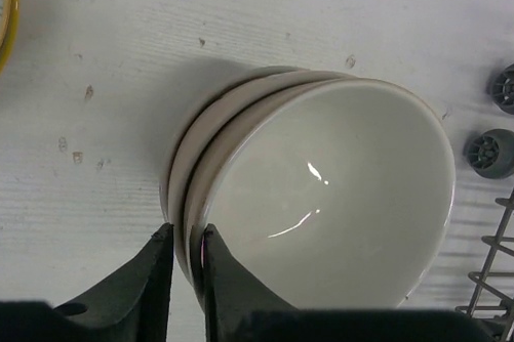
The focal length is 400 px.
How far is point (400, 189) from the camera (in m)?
0.18
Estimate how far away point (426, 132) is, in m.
0.16
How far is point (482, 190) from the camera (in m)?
0.31
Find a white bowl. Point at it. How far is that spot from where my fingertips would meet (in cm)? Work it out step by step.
Where the fingertips would meet: pixel (184, 250), depth ≈ 14.8 cm
White bowl: pixel (328, 201), depth ≈ 21.3 cm
Ahead = object depth - fingertip depth = 21.3 - 14.8 = 6.5 cm
Right of the fingertips ≈ 7.3 cm
Down from the fingertips ≈ -1.5 cm
Straight-line distance = √(ahead² + right² + down²) = √(6.5² + 7.3² + (-1.5)²) = 9.9 cm
